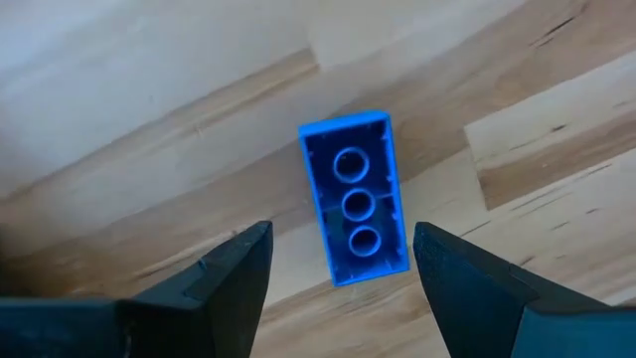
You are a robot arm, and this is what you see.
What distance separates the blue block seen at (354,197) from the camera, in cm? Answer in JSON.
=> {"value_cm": 11.8}
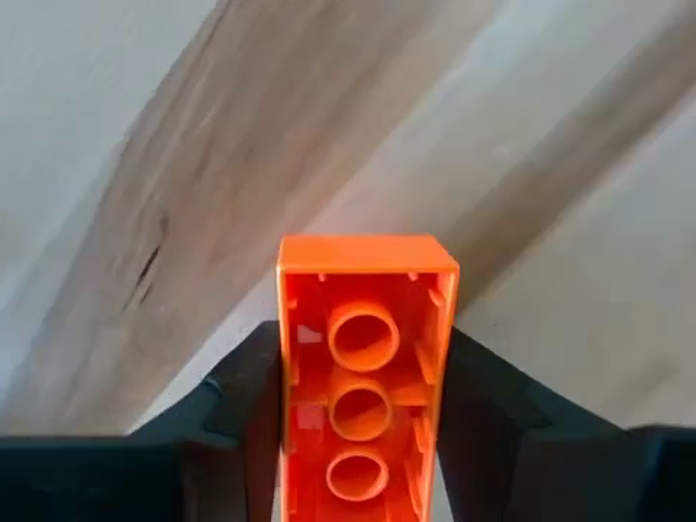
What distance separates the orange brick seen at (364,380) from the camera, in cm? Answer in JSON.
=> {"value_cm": 8.7}
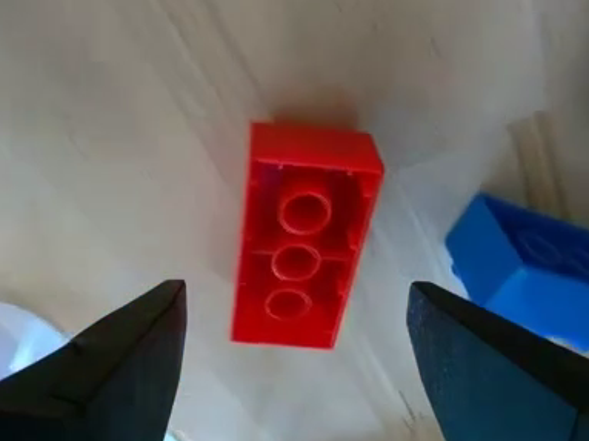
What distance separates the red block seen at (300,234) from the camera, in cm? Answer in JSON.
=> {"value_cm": 12.7}
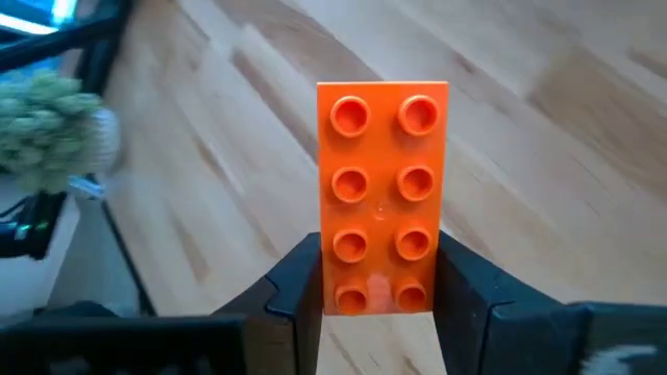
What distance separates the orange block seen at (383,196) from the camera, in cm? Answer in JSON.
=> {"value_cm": 8.5}
